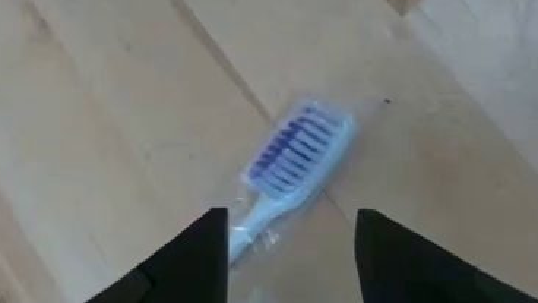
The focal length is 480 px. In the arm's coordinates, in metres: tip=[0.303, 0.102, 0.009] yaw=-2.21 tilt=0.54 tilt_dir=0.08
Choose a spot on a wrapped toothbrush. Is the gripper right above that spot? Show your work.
Wrapped toothbrush: pixel (284, 164)
Where the gripper would land: (314, 217)
Error right in the image: about -0.007 m
Error up in the image: about 0.013 m
Image right, in the arm's axes = (cos(yaw), sin(yaw)) = (cos(-2.21), sin(-2.21)) = (-0.597, -0.803)
Image up, in the arm's axes = (-sin(yaw), cos(yaw)) = (0.803, -0.597)
Move = error right * image right + error up * image up = -0.007 * (-0.597, -0.803) + 0.013 * (0.803, -0.597) = (0.015, -0.002) m
New position = tip + move = (0.303, 0.102) + (0.015, -0.002) = (0.318, 0.100) m
Length of the move = sqrt(0.015^2 + (-0.002)^2) = 0.015 m
Lined up (within 0.02 m)? 0.015 < 0.02, so yes
